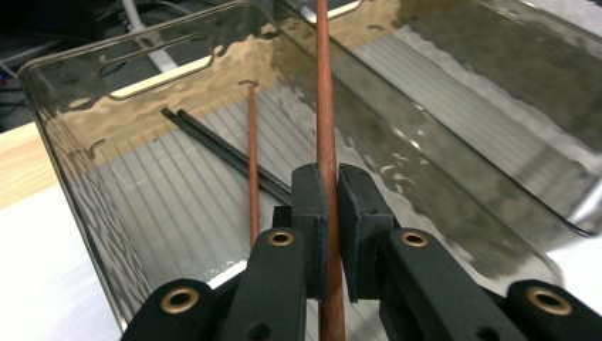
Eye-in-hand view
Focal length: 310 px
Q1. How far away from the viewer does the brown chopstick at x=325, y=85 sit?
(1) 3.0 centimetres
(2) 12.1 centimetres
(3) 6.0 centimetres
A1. (2)

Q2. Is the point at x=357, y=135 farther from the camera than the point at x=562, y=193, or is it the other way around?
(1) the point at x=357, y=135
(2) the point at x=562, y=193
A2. (2)

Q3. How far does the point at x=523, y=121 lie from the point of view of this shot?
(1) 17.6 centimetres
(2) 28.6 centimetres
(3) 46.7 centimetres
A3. (2)

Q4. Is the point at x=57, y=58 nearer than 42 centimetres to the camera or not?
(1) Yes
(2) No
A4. (1)

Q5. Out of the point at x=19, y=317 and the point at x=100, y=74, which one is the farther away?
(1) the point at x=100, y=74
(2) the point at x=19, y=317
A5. (1)

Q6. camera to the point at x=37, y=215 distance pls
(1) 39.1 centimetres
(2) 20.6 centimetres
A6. (2)

